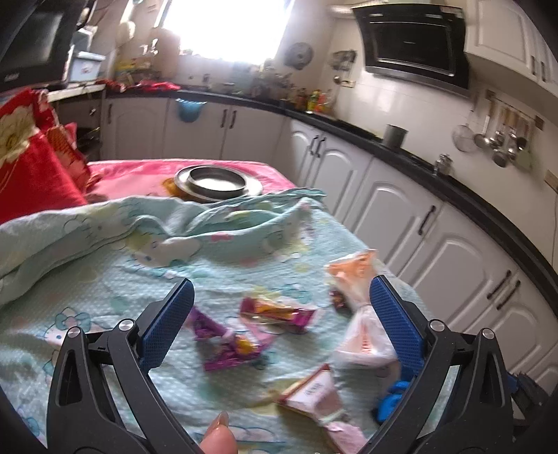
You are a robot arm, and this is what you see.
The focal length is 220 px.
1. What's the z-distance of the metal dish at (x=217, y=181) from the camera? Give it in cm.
48.5 centimetres
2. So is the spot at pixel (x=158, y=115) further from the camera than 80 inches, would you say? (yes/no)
No
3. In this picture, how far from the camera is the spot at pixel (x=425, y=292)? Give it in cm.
67.4 centimetres
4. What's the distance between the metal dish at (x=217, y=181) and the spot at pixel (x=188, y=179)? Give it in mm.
80 millimetres
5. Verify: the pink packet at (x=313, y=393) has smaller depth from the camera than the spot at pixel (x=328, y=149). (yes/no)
Yes
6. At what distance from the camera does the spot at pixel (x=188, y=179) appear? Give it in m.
0.422 metres
